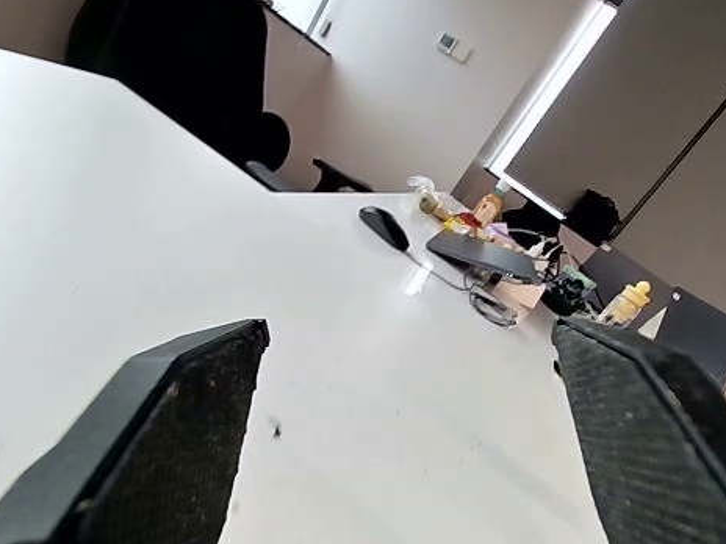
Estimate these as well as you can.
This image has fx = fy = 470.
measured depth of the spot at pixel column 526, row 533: 30.5 cm
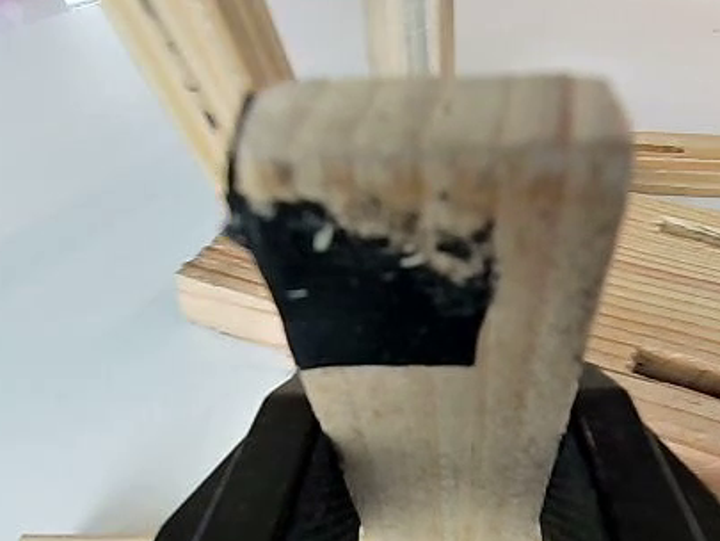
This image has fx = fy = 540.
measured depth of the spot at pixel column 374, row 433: 6.4 cm
